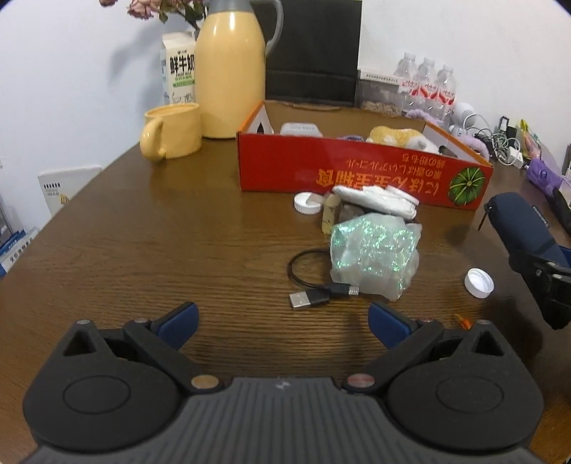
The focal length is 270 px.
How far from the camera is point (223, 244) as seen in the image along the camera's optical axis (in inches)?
9.02

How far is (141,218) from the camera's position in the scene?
257 millimetres

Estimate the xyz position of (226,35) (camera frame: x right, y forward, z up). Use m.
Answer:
(-0.098, 0.351, 0.347)

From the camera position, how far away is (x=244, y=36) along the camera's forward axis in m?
0.36

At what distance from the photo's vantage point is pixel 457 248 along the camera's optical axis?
0.24 metres

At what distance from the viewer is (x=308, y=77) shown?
1.707 feet

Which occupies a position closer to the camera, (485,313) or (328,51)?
(485,313)

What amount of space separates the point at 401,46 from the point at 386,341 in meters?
0.75

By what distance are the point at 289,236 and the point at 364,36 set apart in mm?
634

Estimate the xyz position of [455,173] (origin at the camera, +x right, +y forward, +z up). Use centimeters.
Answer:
(20.9, 26.9, 7.9)

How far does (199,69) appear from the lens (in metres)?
0.39

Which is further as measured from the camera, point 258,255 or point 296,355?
point 258,255

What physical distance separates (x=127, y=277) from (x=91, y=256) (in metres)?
0.06

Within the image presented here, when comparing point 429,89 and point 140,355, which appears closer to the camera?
point 140,355

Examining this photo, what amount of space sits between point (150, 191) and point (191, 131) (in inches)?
5.48

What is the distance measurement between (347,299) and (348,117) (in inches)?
14.90

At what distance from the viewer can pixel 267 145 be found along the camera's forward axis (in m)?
0.26

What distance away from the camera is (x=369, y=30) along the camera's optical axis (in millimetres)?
514

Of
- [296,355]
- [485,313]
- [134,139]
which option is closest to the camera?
[296,355]

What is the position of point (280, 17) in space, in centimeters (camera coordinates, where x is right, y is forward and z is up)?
(-0.6, 34.8, 38.7)

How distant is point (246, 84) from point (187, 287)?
15.15 inches

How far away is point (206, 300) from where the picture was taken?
0.18 meters

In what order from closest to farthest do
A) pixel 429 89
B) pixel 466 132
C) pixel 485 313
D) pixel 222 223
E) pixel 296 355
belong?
pixel 296 355
pixel 485 313
pixel 222 223
pixel 429 89
pixel 466 132
